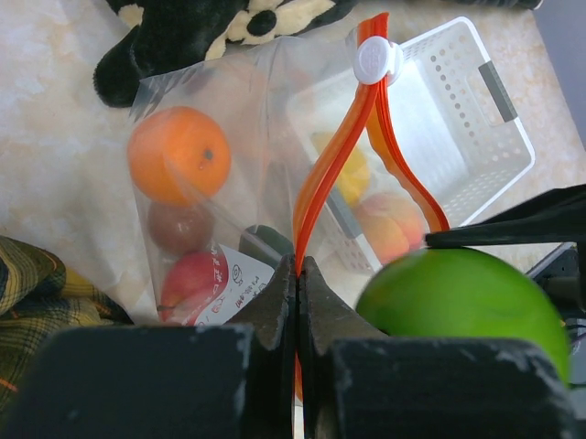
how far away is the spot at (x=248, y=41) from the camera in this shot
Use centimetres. 36.2 centimetres, roughly.
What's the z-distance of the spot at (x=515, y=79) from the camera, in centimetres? Around 59.3 centimetres.
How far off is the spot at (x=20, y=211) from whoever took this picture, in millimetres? It's 305 millimetres away.
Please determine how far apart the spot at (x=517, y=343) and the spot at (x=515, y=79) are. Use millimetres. About 702 millimetres apart.
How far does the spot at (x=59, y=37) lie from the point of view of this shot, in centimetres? 33.1 centimetres from the camera.
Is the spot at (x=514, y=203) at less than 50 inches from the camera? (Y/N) Y.
